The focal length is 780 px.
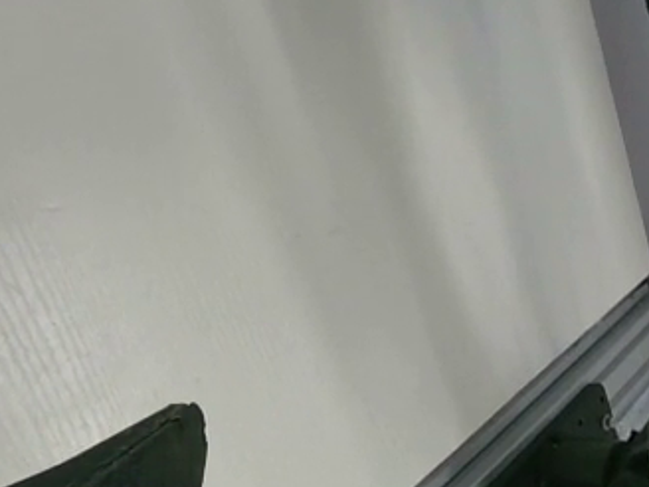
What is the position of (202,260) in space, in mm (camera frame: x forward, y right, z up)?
(406, -61, -9)

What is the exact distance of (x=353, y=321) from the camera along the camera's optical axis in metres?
0.47

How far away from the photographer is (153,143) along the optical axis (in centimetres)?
39.6

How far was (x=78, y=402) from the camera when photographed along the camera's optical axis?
0.35 m

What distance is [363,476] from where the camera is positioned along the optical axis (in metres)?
0.46

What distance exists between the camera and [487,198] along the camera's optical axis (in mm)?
572

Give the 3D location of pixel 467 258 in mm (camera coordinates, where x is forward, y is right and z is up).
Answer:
(548, 103, -11)

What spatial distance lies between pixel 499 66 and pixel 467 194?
4.52 inches

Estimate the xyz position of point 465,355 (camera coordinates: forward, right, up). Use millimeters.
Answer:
(535, 100, -79)

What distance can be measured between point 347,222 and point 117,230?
147mm

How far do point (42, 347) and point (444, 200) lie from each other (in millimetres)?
289

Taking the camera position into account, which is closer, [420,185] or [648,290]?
[420,185]

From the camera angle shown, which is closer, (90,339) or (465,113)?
(90,339)

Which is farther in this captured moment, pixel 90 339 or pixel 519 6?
pixel 519 6

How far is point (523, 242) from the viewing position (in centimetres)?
59.6

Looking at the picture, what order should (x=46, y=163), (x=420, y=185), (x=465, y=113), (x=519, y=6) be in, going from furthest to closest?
(x=519, y=6) > (x=465, y=113) > (x=420, y=185) > (x=46, y=163)

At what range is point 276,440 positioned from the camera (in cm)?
42.2

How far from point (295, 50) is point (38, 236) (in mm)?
188

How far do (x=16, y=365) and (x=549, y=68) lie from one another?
48.4cm

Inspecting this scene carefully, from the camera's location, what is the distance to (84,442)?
35.4 cm

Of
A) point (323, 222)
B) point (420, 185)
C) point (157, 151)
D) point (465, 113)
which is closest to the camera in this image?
point (157, 151)

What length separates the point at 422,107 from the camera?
0.53 metres

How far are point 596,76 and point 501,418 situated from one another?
339 millimetres
